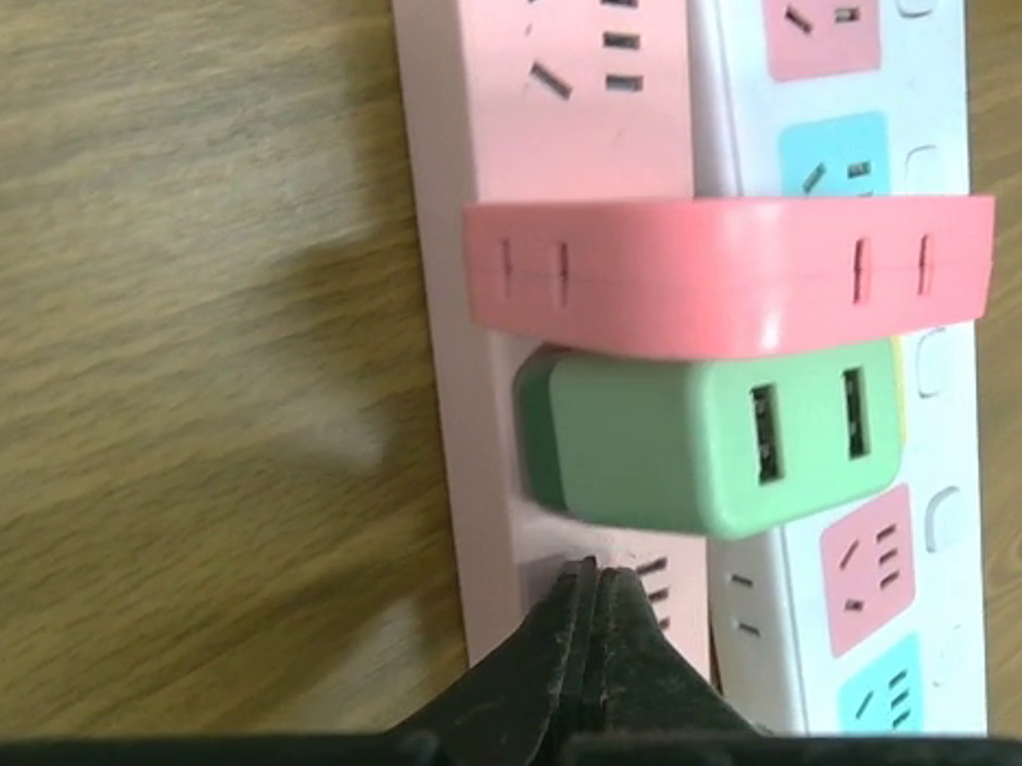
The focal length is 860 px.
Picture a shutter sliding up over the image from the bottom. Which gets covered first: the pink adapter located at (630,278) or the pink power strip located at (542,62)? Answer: The pink adapter
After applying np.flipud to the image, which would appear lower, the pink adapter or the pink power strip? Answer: The pink power strip
